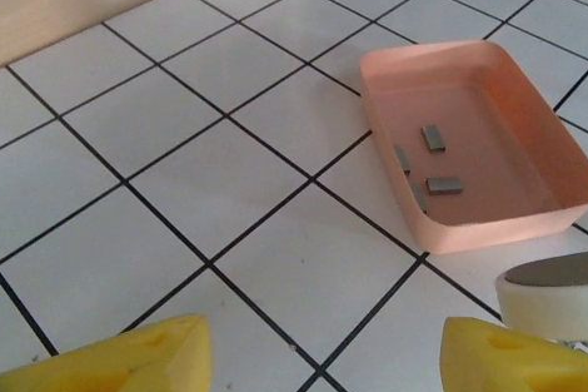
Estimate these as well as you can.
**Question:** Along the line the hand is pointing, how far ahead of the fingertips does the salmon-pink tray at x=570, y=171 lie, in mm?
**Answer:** 242 mm.

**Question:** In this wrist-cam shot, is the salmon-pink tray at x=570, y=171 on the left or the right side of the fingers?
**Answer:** Right.

